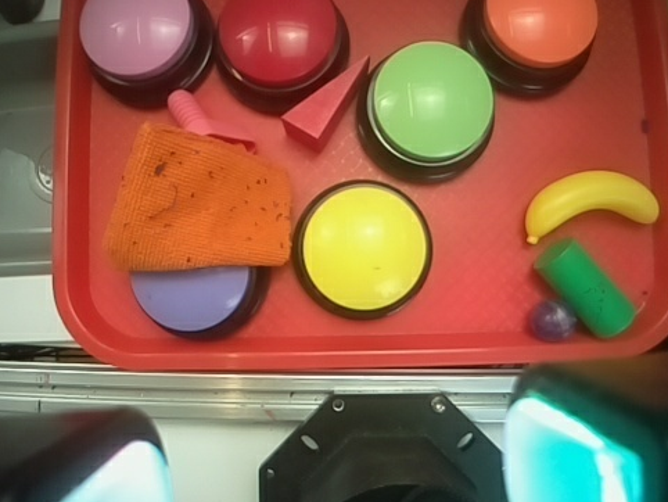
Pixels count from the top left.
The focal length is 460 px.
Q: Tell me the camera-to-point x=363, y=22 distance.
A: 30.8 cm.
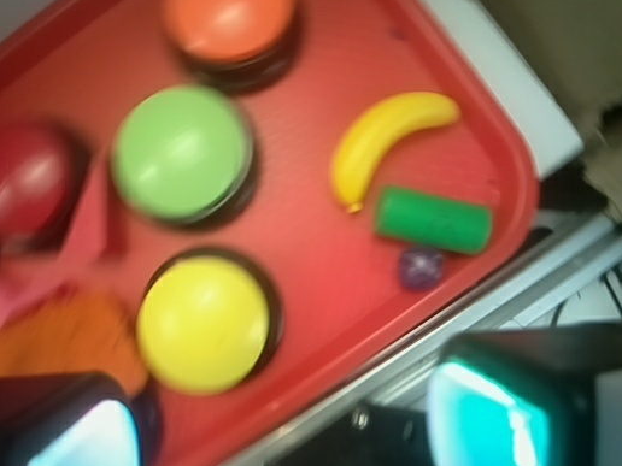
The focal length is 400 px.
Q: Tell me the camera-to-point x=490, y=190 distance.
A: 25.3 cm.
